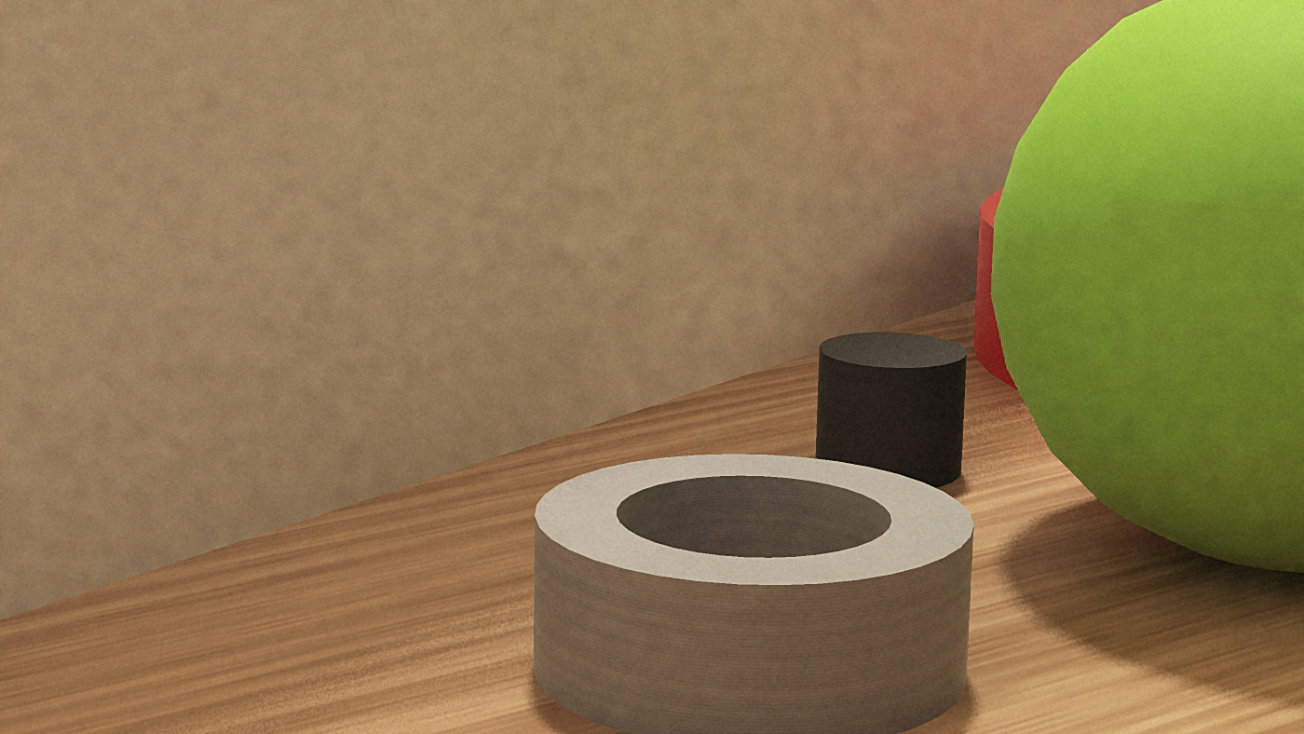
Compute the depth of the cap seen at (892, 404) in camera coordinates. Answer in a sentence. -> The z-distance from the camera to the cap seen at (892, 404) is 41.2 centimeters.
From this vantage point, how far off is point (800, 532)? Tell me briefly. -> Point (800, 532) sits 35.5 centimeters from the camera.
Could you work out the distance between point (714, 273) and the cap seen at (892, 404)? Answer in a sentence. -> In the real scene, point (714, 273) and the cap seen at (892, 404) are separated by 6.3 centimeters, point to point.
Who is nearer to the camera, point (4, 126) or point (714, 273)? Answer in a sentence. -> Between point (4, 126) and point (714, 273), the one that comes first in depth is point (4, 126).
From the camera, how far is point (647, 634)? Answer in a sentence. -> In this image, the depth of point (647, 634) is roughly 31.9 centimeters.
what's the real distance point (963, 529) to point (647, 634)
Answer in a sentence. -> The actual distance between point (963, 529) and point (647, 634) is close to 4.1 centimeters.
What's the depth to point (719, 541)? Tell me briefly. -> The depth of point (719, 541) is 35.6 centimeters.
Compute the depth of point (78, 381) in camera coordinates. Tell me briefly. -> Point (78, 381) appears at a camera distance of 36.0 centimeters.
